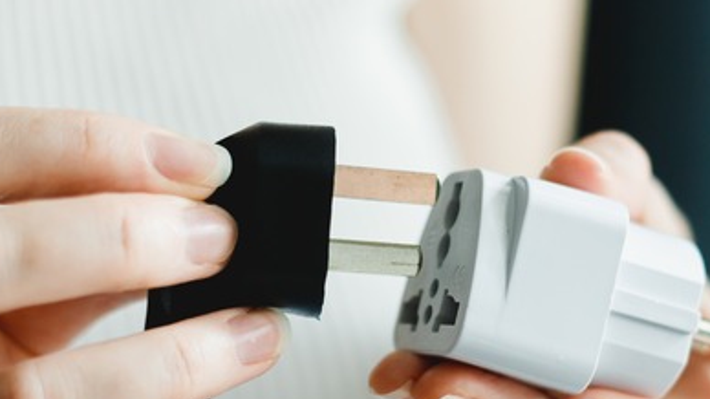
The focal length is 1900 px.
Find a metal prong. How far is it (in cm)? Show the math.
Location: (385, 185)
Edges: (335, 180), (438, 189)
Span in pixels = sqrt((438 - 335)**2 + (189 - 180)**2) = 103 px
Physical span ~ 2.1 cm
Distance = focal length * physical span / span in pixels = 1900 * 2.1 / 103 = 38.7 cm
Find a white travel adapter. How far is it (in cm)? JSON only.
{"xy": [553, 288], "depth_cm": 39.4}
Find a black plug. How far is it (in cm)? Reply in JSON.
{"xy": [290, 229], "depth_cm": 37.1}
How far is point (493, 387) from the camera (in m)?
0.405
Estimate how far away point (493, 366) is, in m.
0.399
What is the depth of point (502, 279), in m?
0.389
